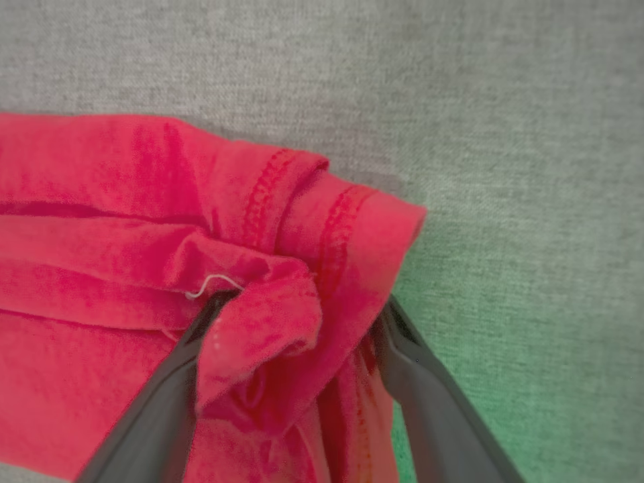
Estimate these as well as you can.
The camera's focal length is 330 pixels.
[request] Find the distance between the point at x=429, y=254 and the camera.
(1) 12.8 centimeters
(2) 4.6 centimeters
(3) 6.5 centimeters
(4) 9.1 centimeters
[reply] 4
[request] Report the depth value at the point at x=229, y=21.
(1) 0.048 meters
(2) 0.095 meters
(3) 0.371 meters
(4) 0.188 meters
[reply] 2
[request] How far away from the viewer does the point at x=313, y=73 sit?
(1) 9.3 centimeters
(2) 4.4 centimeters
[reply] 1
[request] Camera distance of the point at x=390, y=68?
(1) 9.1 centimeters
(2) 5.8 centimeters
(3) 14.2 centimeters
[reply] 1
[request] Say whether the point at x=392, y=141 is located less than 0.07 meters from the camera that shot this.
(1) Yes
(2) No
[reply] 2
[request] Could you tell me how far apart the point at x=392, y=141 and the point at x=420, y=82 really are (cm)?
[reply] 1.8 centimeters
